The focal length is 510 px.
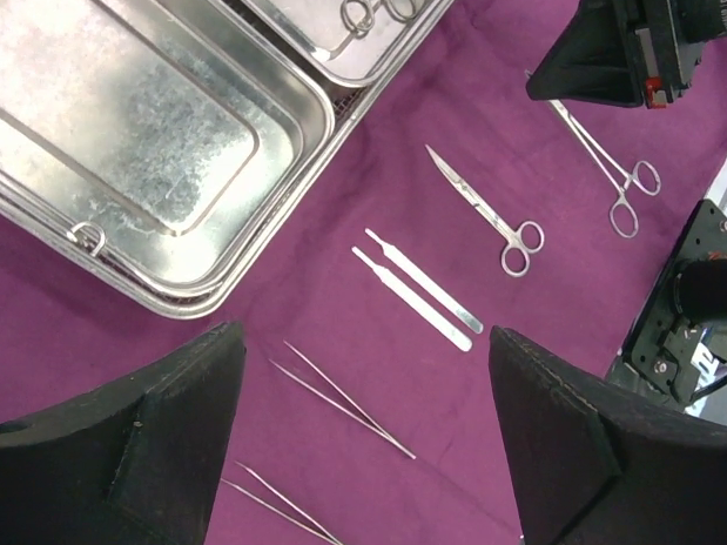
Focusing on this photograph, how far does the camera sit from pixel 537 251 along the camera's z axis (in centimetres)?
43.3

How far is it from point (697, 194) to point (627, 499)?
1.793 feet

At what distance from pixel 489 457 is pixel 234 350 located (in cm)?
31.8

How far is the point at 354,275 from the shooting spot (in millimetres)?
371

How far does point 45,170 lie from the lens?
0.994 ft

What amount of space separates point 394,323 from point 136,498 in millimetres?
302

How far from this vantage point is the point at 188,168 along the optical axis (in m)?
0.332

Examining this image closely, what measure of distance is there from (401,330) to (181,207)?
6.96 inches

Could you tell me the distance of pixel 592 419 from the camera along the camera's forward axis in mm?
80

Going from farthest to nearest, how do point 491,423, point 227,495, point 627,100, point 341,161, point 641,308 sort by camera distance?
point 641,308, point 491,423, point 341,161, point 227,495, point 627,100

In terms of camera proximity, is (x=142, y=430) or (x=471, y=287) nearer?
(x=142, y=430)

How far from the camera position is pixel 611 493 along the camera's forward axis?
0.073 m

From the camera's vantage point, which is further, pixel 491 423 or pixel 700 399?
pixel 700 399

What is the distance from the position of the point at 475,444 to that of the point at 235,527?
7.33 inches

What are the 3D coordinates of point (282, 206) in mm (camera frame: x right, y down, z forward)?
(-46, -38, 292)

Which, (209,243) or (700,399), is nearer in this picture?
(209,243)

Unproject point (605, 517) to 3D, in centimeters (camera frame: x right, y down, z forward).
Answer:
(3.6, 3.7, 7.5)

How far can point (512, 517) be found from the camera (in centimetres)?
40.2

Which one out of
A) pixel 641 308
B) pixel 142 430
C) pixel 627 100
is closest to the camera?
pixel 142 430

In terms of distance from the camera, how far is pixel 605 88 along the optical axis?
0.986ft

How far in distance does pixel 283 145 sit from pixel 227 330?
244 mm

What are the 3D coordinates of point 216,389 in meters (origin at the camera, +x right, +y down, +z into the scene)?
(-0.036, 0.028, 0.124)

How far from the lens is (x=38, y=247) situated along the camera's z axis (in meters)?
0.301
